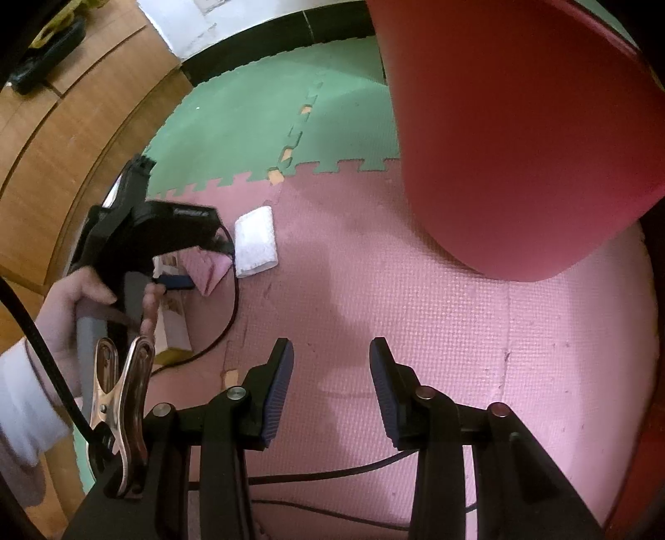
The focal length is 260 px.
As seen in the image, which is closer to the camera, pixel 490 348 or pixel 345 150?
pixel 490 348

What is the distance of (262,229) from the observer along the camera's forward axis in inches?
11.07

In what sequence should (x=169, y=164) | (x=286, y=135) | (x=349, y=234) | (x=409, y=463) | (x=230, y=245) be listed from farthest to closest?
(x=169, y=164) → (x=286, y=135) → (x=230, y=245) → (x=349, y=234) → (x=409, y=463)

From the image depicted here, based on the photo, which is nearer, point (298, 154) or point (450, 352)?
point (450, 352)

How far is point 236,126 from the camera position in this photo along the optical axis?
408mm

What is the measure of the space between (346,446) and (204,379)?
173mm

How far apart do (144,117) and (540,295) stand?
0.968 m

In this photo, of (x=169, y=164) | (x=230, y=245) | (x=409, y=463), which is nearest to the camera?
(x=409, y=463)

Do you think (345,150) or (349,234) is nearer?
(349,234)

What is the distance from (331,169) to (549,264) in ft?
0.853

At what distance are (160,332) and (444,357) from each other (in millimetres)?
300

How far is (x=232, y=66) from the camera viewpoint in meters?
0.583

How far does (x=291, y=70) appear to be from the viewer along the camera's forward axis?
45.2 centimetres

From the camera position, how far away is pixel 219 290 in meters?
0.283

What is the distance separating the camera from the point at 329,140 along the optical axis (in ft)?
1.056

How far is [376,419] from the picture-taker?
0.649 ft

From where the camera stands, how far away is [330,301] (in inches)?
9.65

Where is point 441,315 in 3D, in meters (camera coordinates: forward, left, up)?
(0.214, -0.096, -0.036)

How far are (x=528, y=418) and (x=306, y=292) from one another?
0.258 metres

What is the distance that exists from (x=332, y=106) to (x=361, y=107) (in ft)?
0.169

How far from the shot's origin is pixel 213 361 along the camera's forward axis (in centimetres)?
25.5

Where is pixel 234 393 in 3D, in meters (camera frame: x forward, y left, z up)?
(0.076, 0.034, -0.040)

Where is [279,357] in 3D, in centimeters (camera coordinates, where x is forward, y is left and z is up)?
(10.3, 2.3, -3.5)
